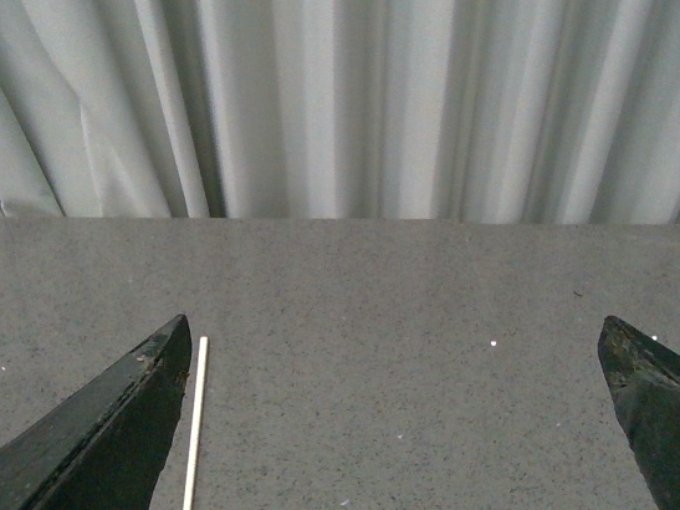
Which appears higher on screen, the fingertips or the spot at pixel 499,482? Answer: The fingertips.
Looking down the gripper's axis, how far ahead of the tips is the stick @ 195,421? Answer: 0.196 metres.
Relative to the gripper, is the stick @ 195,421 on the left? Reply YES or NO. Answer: YES.
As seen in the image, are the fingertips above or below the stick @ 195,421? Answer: Above.
